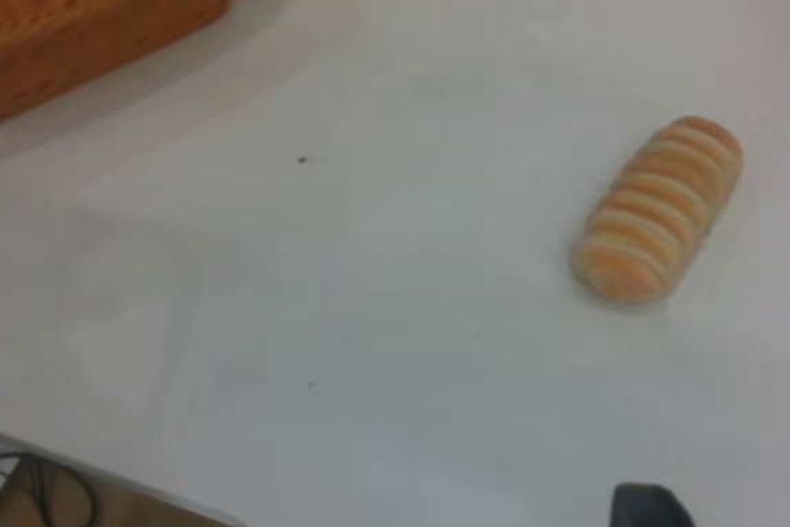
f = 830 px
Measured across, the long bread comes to 6.3 cm.
